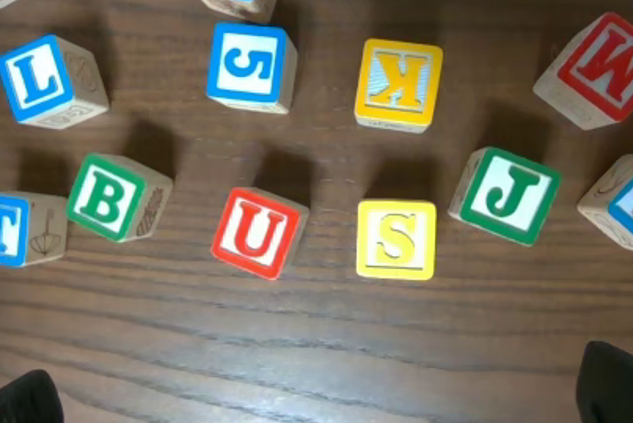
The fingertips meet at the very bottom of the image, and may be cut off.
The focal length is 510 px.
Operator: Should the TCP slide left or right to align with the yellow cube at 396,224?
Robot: Right
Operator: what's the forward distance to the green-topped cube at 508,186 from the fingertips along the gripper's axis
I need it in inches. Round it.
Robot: Roughly 4 in
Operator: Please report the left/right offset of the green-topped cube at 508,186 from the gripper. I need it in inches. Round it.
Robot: Right 3 in
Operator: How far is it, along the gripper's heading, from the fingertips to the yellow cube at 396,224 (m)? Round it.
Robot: Roughly 0.11 m
